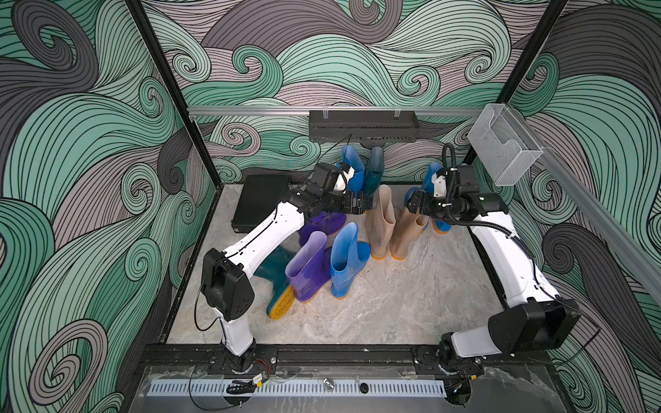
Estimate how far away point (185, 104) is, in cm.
95.3
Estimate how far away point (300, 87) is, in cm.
93.0
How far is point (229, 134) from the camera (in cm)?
107.5
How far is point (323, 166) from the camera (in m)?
0.622
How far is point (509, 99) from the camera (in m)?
0.918
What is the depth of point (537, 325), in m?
0.398
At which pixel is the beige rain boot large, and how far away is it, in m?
(379, 230), 0.815 m
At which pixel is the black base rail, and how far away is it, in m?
(156, 359), 0.759 m
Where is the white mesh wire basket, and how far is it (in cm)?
(502, 142), 80.4 cm
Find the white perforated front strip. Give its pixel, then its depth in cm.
(373, 388), 71.0 cm
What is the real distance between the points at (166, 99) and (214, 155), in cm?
31.7
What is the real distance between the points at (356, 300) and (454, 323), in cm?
32.5
